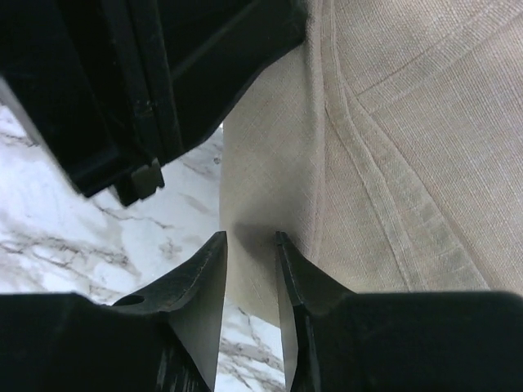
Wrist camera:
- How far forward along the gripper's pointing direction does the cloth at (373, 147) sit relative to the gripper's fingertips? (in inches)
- 1.3 in
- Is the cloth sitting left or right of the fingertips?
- right
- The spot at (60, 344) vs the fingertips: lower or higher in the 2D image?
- lower
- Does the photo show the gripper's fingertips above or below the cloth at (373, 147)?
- below
